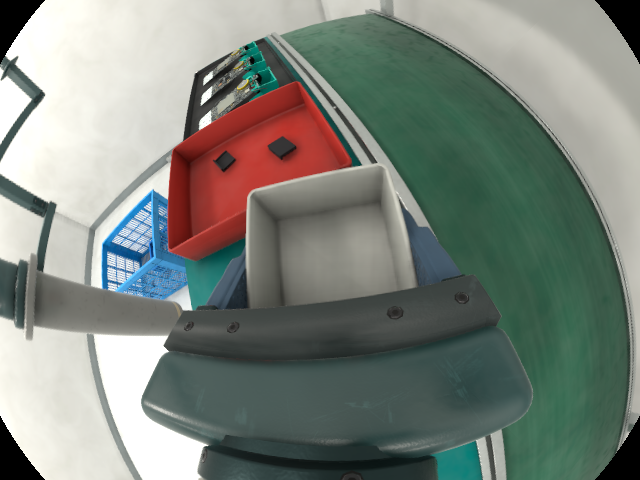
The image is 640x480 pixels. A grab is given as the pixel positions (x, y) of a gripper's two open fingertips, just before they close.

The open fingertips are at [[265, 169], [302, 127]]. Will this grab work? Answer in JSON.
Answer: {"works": false, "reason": "slips"}

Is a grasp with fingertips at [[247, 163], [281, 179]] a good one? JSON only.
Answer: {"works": false, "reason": "misses"}

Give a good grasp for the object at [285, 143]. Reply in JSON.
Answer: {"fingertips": [[267, 160], [297, 137]]}

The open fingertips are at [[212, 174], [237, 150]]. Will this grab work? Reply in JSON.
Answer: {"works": true}

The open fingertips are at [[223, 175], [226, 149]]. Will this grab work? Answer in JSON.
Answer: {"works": false, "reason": "slips"}

